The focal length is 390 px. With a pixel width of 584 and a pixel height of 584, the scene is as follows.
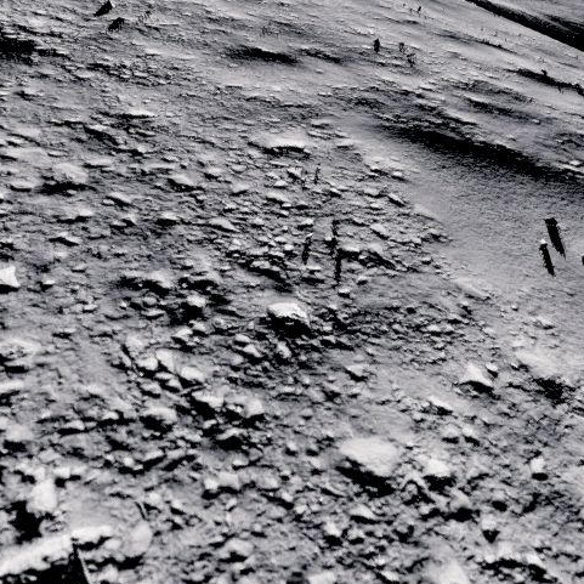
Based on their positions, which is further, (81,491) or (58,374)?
(58,374)

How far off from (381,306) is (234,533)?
0.58 metres

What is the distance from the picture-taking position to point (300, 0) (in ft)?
11.2

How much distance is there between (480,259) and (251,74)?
1.52 metres

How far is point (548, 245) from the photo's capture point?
127 centimetres

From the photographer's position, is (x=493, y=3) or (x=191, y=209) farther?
(x=493, y=3)

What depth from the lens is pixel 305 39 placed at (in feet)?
8.46

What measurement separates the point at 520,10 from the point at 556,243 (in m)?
73.9

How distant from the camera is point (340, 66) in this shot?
7.54ft

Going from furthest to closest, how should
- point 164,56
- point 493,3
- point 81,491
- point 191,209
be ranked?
point 493,3
point 164,56
point 191,209
point 81,491

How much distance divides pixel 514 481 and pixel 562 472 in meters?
0.11

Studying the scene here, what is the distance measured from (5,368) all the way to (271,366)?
0.48 metres

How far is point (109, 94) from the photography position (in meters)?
1.58

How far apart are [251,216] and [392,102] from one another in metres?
1.33

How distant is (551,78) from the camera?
2.93 metres

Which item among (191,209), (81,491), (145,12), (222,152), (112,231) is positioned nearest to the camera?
(81,491)

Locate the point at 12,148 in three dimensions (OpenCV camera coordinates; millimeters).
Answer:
(-845, -441, 1234)

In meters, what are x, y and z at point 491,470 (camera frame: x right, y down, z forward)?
(0.38, 0.34, 0.73)

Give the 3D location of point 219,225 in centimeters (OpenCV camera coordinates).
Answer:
(-20, -19, 111)

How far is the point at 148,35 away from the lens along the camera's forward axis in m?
2.14

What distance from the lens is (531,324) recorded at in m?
1.00

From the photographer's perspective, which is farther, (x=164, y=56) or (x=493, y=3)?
(x=493, y=3)

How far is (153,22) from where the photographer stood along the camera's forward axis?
2321 millimetres
